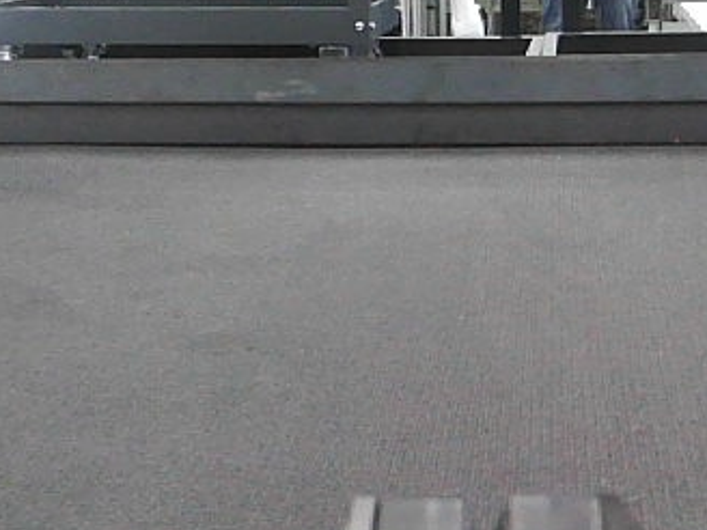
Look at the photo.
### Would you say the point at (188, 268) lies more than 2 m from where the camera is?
No.

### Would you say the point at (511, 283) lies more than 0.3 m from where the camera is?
Yes.

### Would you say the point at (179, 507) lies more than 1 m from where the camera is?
No.

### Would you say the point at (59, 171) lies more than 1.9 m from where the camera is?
No.

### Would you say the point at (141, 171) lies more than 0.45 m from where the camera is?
Yes.

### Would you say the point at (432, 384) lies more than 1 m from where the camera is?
No.

